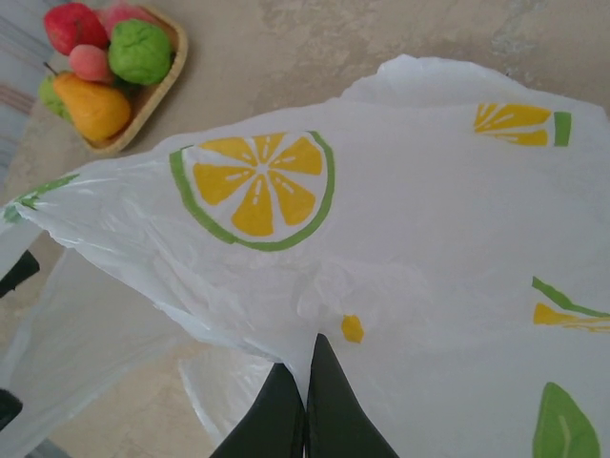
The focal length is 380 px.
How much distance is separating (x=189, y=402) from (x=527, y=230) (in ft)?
1.048

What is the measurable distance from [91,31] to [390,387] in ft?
1.651

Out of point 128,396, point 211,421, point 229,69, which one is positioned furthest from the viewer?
point 229,69

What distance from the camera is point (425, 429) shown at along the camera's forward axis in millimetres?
205

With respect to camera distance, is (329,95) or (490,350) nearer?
(490,350)

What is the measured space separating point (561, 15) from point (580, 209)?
181 millimetres

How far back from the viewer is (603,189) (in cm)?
20.0

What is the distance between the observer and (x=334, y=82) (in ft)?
1.208

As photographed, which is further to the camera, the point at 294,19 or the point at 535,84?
the point at 294,19

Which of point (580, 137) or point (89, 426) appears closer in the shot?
point (580, 137)

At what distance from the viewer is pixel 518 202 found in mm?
212

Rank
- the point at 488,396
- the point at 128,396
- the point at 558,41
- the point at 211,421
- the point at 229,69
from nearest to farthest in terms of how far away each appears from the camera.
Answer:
the point at 488,396
the point at 558,41
the point at 211,421
the point at 128,396
the point at 229,69

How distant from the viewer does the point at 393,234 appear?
0.697 feet

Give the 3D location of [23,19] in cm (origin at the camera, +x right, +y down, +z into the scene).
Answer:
(-49.6, -36.8, 66.3)

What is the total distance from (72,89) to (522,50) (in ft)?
1.536

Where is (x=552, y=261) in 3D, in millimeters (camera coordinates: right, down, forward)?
(136, 19, 203)

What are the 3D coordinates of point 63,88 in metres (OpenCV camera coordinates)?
(-0.283, -0.164, 0.440)

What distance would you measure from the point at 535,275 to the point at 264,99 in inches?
12.14

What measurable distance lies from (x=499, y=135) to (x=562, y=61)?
4.70 inches

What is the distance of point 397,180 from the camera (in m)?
0.221

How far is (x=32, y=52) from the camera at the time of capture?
2.237 feet

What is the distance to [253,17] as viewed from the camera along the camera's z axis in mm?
446

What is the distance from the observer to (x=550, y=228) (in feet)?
0.674
